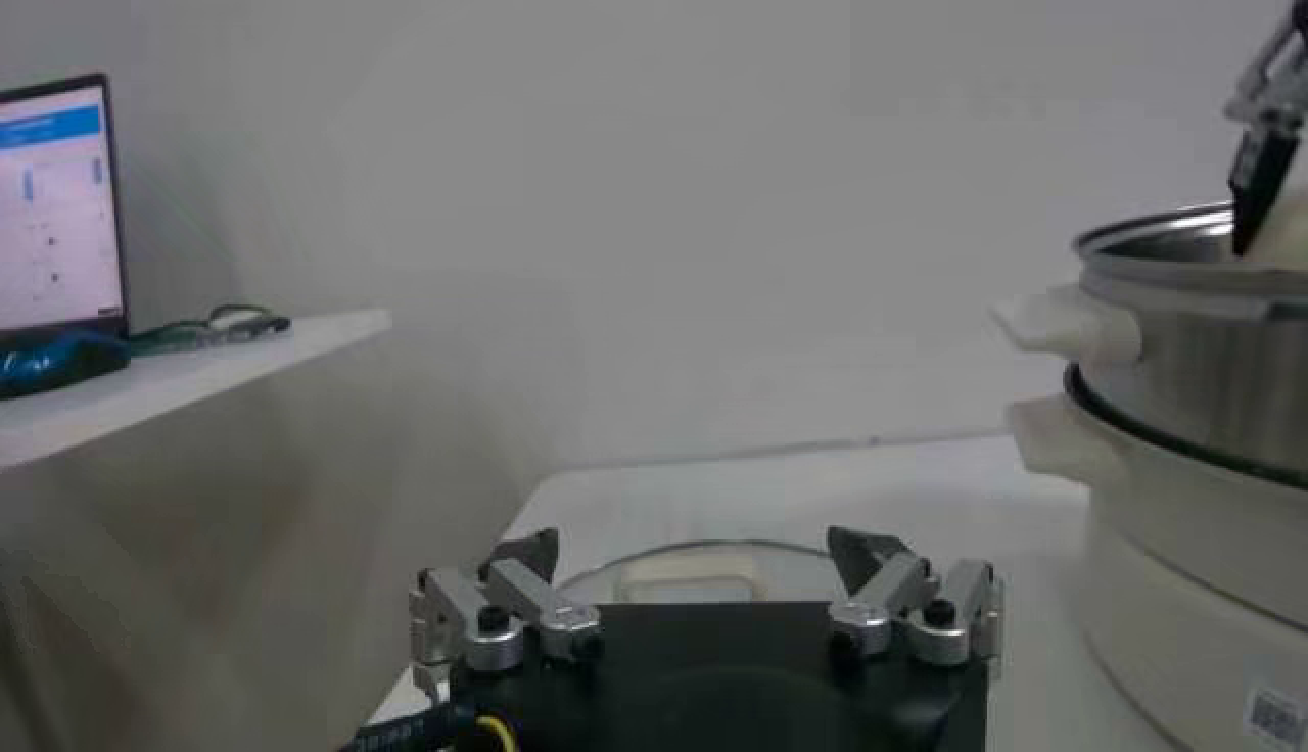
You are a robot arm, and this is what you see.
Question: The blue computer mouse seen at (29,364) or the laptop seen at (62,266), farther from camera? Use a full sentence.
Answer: Between the blue computer mouse seen at (29,364) and the laptop seen at (62,266), the more distant from the lens is the laptop.

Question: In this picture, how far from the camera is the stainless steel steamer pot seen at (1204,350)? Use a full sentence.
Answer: The stainless steel steamer pot seen at (1204,350) is at a depth of 24.6 cm.

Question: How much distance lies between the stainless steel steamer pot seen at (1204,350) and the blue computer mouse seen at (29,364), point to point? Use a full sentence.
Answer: The estimated distance from the blue computer mouse seen at (29,364) to the stainless steel steamer pot seen at (1204,350) is 60.2 cm.

